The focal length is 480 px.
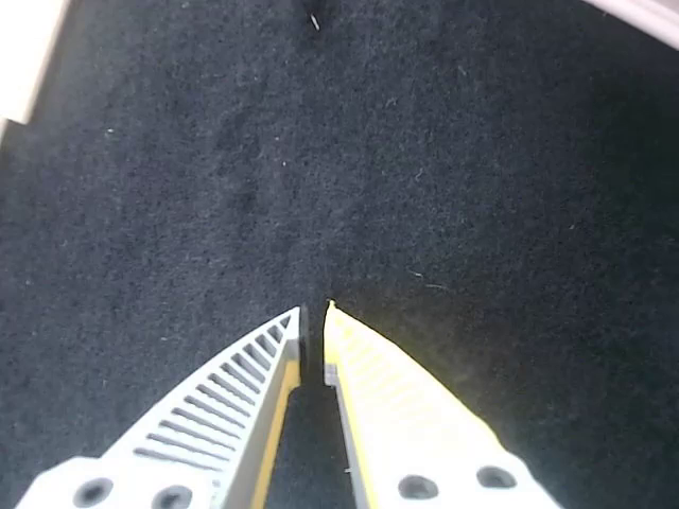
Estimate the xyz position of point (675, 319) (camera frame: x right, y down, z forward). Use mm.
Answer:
(95, 20, 133)

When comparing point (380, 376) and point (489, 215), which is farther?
point (489, 215)

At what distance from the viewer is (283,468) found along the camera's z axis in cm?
13.5

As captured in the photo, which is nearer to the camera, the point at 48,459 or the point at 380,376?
the point at 380,376

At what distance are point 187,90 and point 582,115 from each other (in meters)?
0.116

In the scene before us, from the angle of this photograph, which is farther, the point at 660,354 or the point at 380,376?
the point at 660,354

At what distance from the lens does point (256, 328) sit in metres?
0.137

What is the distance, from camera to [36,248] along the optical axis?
0.143 m

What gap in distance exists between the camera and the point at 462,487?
0.071m

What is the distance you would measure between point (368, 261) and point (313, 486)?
0.064 meters

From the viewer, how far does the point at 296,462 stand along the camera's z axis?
13.4 centimetres

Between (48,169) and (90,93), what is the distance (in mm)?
26

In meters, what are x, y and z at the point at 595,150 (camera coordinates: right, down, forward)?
(0.076, -0.028, 0.138)

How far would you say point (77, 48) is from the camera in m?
0.148

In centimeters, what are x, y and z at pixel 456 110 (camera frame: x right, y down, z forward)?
(3.7, -4.0, 14.1)

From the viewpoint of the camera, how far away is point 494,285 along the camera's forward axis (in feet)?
0.446

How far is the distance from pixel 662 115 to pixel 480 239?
6.4 cm

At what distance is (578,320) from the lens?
134 mm

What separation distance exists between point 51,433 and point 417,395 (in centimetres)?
11.0

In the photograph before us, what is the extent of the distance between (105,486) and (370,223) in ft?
0.300

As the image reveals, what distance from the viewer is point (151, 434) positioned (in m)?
0.085
